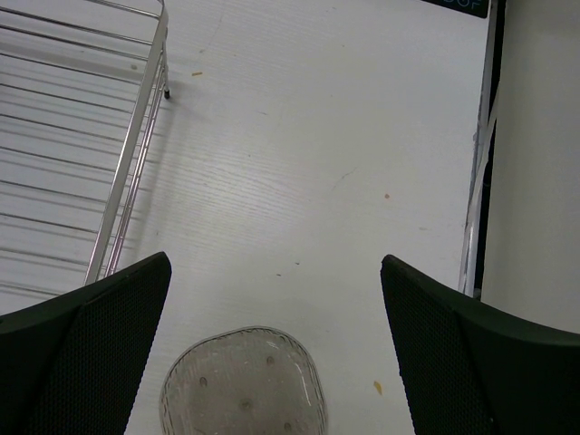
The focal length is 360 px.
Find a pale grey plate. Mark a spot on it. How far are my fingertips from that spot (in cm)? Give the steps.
Where the fingertips would meet: at (275, 262), depth: about 14.9 cm
Pale grey plate: at (243, 388), depth: about 33.6 cm
Ahead = object depth - fingertip depth = 33.6 - 14.9 = 18.7 cm
Right of the fingertips: about -3.8 cm
Down from the fingertips: about 14.1 cm
Distance = sqrt(ahead^2 + right^2 + down^2) = sqrt(18.7^2 + (-3.8)^2 + 14.1^2) = 23.7 cm
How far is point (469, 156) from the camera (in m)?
0.406
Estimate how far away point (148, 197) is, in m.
0.356
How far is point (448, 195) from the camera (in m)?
0.395
